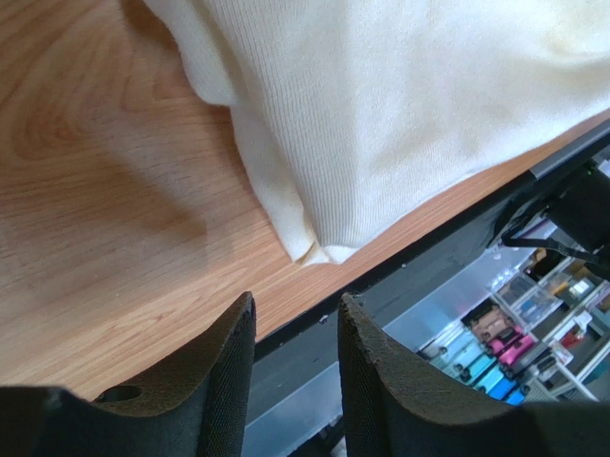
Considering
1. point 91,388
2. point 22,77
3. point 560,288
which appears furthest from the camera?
point 560,288

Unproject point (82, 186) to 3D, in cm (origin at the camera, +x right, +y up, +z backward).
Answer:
(-4.6, 0.9, -9.7)

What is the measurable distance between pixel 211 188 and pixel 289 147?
34 millimetres

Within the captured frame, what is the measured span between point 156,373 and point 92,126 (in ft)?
0.157

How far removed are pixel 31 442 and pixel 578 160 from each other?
0.481m

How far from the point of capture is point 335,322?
307 millimetres

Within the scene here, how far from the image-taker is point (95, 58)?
0.079m

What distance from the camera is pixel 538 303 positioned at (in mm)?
4091

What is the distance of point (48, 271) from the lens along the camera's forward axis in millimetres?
108

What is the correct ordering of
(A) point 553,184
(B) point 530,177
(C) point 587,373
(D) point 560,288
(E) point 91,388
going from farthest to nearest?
(D) point 560,288 → (C) point 587,373 → (A) point 553,184 → (B) point 530,177 → (E) point 91,388

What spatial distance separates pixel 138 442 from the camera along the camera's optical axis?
0.045 m

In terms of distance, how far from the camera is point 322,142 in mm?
100

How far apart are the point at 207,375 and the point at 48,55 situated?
0.059 m

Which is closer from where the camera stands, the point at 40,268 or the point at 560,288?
the point at 40,268

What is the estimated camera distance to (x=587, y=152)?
432 mm

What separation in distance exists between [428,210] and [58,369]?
20.2 cm

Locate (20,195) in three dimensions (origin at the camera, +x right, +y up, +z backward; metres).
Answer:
(-0.054, 0.006, -0.089)

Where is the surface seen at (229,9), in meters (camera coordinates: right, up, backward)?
(-0.012, 0.035, -0.076)

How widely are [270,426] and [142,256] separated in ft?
1.131

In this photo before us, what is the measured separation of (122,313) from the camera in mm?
142

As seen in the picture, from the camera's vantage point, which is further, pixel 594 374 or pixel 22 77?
pixel 594 374

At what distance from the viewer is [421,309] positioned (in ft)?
1.627

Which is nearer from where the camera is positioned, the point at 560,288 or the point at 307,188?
the point at 307,188
